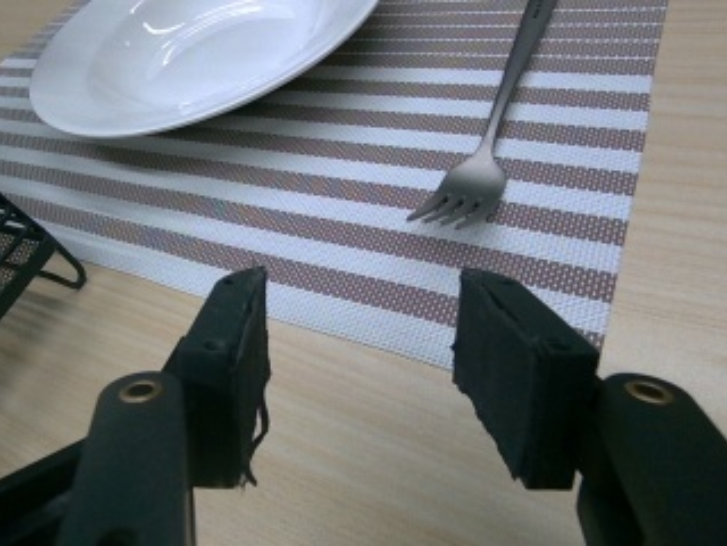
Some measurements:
<question>Find the distance between the point at <466, 194> and the fork located at <487, 146>. No need to be exact.</question>
<answer>3 centimetres</answer>
<question>Which is closer to the camera if you compare the point at <271, 235> and the point at <432, 326>?</question>
<answer>the point at <432, 326></answer>
<question>Depth estimate for the point at <160, 362>, please. No need to be exact.</question>
<answer>18 centimetres</answer>
